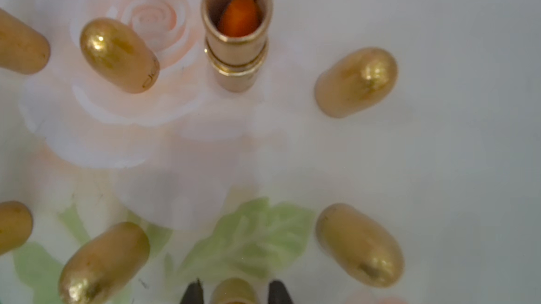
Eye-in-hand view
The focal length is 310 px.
[INFO] breadth of the bullet-shaped gold cap at (116, 52): 17 mm
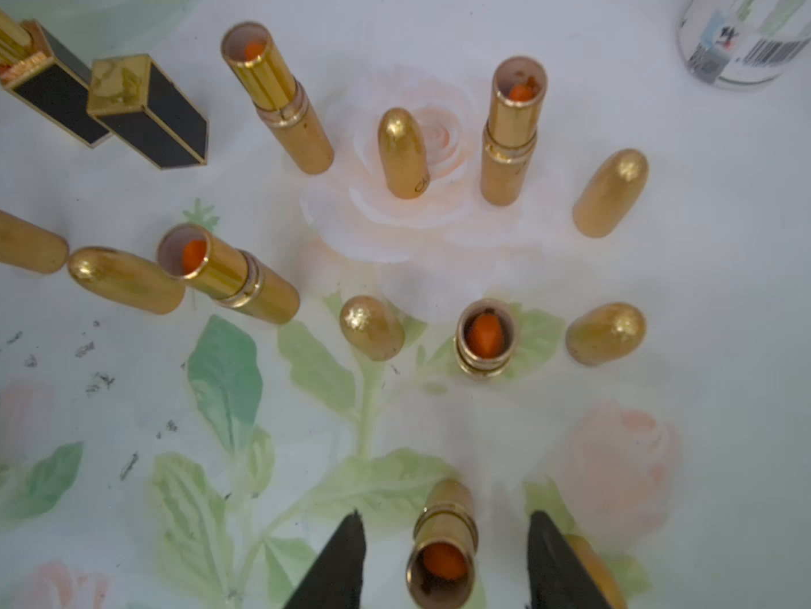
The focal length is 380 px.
[INFO] breadth of the gold bullet-shaped cap at (613, 191): 18 mm
